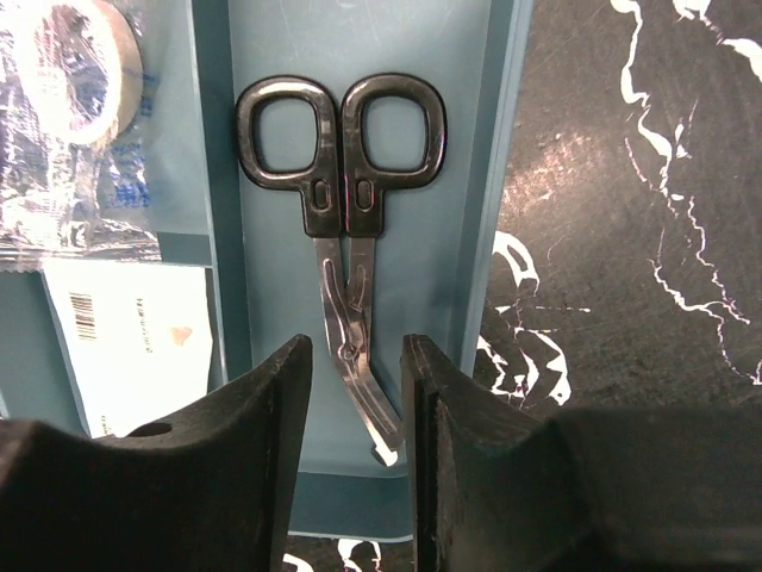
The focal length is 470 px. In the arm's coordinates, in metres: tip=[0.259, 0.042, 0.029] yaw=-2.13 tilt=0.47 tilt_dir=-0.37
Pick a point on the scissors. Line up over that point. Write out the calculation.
Scissors: at (342, 187)
Going straight down, the gripper lands at: (361, 321)
Error right in the picture ≈ -0.005 m
Error up in the picture ≈ 0.046 m
Picture right, in the arm's axes = (cos(yaw), sin(yaw)) = (cos(-2.13), sin(-2.13)) = (-0.531, -0.848)
Picture up, in the arm's axes = (-sin(yaw), cos(yaw)) = (0.848, -0.531)
Move = error right * picture right + error up * picture up = -0.005 * (-0.531, -0.848) + 0.046 * (0.848, -0.531) = (0.042, -0.020) m
Target = tip + move = (0.259, 0.042) + (0.042, -0.020) = (0.301, 0.022) m
Length of the move = sqrt(0.042^2 + (-0.020)^2) = 0.047 m
Lined up already (within 0.02 m)? 0.047 >= 0.02, so no
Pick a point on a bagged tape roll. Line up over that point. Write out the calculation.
Bagged tape roll: at (83, 104)
Going straight down, the gripper lands at: (361, 321)
Error right in the picture ≈ -0.077 m
Error up in the picture ≈ 0.070 m
Picture right, in the arm's axes = (cos(yaw), sin(yaw)) = (cos(-2.13), sin(-2.13)) = (-0.531, -0.848)
Picture up, in the arm's axes = (-sin(yaw), cos(yaw)) = (0.848, -0.531)
Move = error right * picture right + error up * picture up = -0.077 * (-0.531, -0.848) + 0.070 * (0.848, -0.531) = (0.100, 0.028) m
Target = tip + move = (0.259, 0.042) + (0.100, 0.028) = (0.359, 0.070) m
Length of the move = sqrt(0.100^2 + 0.028^2) = 0.104 m
Lined up already (within 0.02 m)? 0.104 >= 0.02, so no
